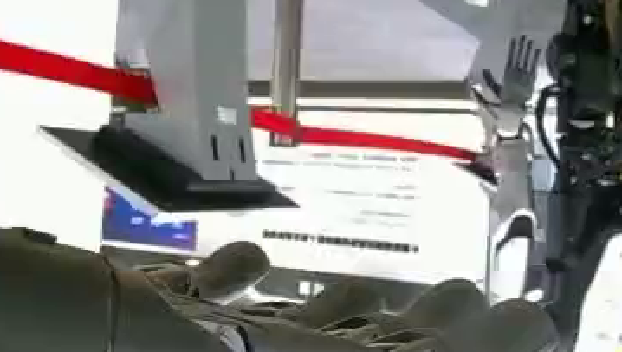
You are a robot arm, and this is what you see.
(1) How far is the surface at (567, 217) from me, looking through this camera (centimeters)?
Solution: The depth is 198.8 cm.
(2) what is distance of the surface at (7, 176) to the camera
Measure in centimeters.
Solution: Roughly 345.5 cm.
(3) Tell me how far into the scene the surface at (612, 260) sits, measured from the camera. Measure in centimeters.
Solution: I'd say 188.7 cm.
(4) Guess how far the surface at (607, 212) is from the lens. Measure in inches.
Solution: It's roughly 77.7 in from the lens.
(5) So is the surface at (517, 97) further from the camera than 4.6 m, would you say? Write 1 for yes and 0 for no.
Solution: 0
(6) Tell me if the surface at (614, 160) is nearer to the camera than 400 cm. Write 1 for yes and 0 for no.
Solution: 1
